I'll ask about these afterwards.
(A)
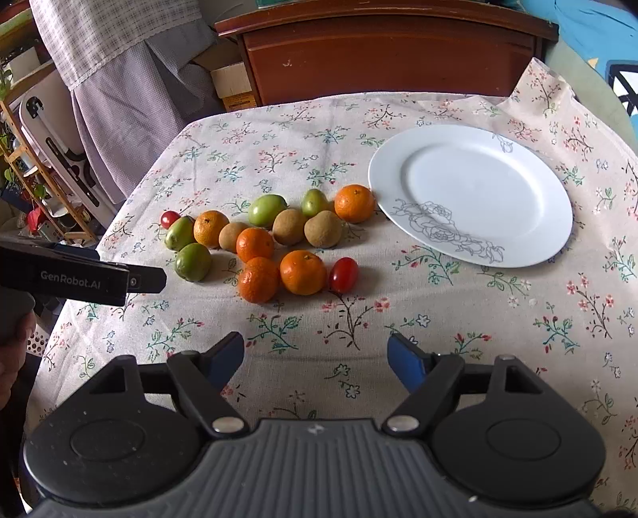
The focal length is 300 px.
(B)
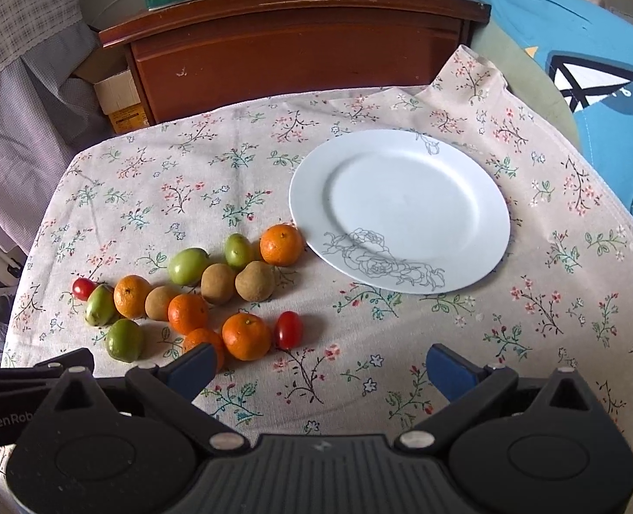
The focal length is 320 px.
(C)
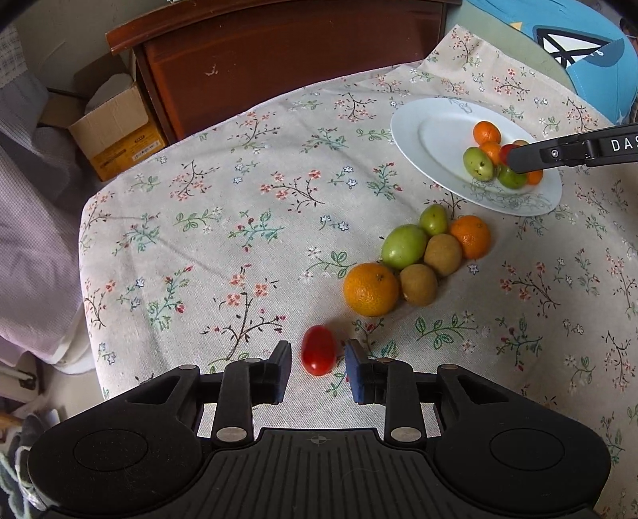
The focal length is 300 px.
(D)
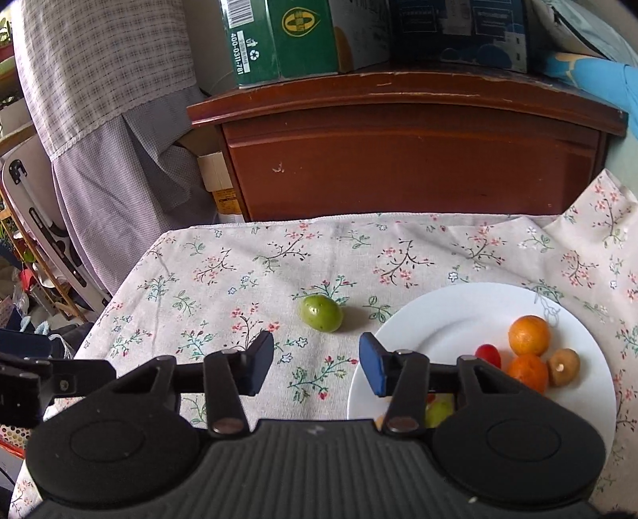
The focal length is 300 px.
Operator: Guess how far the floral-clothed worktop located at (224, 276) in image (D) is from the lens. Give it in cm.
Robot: Approx. 31.0cm.
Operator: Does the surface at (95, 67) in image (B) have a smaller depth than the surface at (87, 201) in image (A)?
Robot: Yes.
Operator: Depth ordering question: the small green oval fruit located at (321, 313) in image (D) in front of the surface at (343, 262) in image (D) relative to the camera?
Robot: Yes.
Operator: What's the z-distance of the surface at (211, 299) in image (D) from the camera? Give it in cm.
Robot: Approx. 28.7cm.
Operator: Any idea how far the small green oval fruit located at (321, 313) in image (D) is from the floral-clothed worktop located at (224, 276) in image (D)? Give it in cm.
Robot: Approx. 13.7cm.
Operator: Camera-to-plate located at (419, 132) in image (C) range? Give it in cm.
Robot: Approx. 28.1cm.
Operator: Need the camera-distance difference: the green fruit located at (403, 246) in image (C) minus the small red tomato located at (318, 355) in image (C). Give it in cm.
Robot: Approx. 3.1cm.
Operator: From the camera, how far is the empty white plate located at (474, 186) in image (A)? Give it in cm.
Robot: Approx. 24.5cm.
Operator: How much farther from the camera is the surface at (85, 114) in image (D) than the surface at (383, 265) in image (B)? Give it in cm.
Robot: 11.1cm.
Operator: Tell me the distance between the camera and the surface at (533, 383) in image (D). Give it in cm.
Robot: Approx. 13.8cm.
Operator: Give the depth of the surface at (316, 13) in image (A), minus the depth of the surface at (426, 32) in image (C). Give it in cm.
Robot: -4.7cm.
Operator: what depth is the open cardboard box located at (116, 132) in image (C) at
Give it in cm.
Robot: Approx. 33.5cm.
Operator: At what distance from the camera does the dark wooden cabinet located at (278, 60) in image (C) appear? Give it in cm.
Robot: Approx. 28.8cm.
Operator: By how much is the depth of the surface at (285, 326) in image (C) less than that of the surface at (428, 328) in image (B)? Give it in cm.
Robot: 3.1cm.
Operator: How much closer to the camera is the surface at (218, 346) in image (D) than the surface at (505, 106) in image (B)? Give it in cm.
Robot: 4.4cm.
